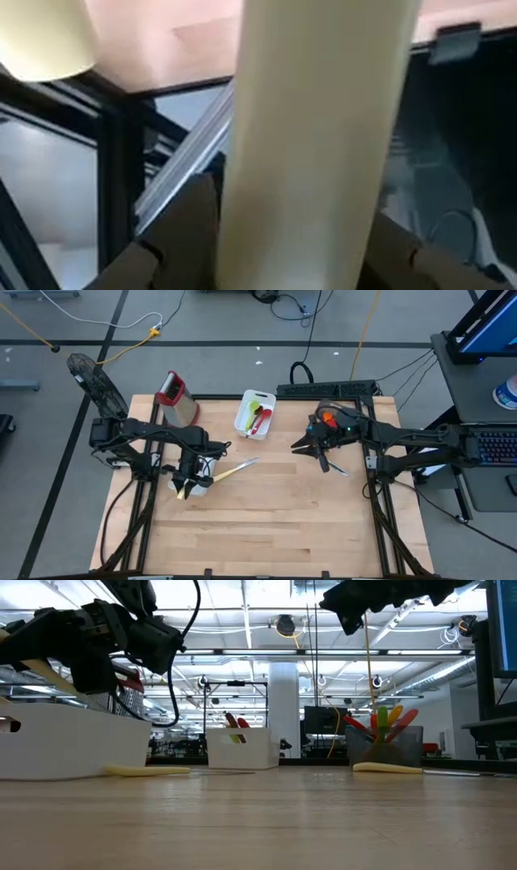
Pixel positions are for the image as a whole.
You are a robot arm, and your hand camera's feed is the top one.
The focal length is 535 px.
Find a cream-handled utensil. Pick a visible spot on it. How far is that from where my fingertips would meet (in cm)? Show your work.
Where the fingertips would meet: at (260, 194), depth ≈ 11.0 cm
Cream-handled utensil: at (323, 46), depth ≈ 5.7 cm
Forward = object depth - fingertip depth = 5.7 - 11.0 = -5.3 cm
Right of the fingertips ≈ 0.2 cm
Down from the fingertips ≈ -2.5 cm
Total distance = sqrt(forward^2 + right^2 + down^2) = sqrt((-5.3)^2 + 0.2^2 + (-2.5)^2) = 5.9 cm
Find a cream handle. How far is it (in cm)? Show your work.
Position in the image: (282, 279)
Opposite edges: (237, 83), (399, 99)
Size in pixels = sqrt((399 - 237)^2 + (99 - 83)^2) = 163 px
True size ≈ 1.9 cm
Depth = focal length * true size / size in pixels = 535 * 1.9 / 163 = 6.2 cm
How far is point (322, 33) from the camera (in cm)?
5.6
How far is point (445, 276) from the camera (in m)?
0.065
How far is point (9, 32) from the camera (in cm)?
8.6
